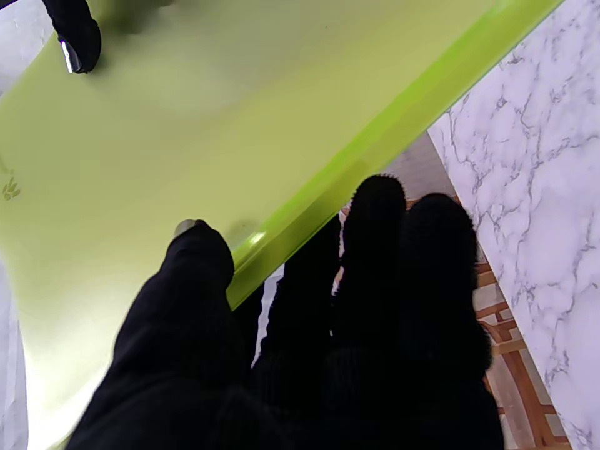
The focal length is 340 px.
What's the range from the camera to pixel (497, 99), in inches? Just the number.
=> 13.3
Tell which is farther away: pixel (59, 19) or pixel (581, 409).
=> pixel (581, 409)
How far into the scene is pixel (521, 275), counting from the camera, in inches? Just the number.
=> 14.4
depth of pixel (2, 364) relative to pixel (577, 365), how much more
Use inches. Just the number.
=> 8.9
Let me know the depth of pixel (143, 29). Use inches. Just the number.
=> 7.6
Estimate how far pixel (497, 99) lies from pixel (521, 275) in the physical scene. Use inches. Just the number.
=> 7.0
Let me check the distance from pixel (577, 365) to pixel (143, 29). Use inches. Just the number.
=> 16.6
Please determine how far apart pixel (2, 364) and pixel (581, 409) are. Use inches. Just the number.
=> 31.4
